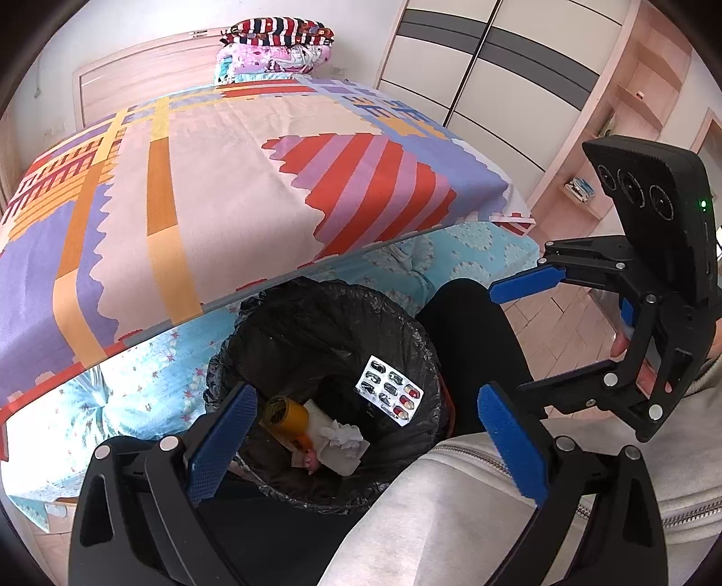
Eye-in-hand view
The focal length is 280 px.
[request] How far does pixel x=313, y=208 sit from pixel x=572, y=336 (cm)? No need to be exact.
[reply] 179cm
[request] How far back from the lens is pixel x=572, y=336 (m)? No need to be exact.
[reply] 1.38m
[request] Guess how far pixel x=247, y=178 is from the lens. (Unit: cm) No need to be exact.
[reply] 20cm
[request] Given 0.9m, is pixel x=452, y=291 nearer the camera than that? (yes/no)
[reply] yes
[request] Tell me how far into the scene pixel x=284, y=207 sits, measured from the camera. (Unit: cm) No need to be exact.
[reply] 19cm
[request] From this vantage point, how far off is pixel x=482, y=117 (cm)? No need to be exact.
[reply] 139cm
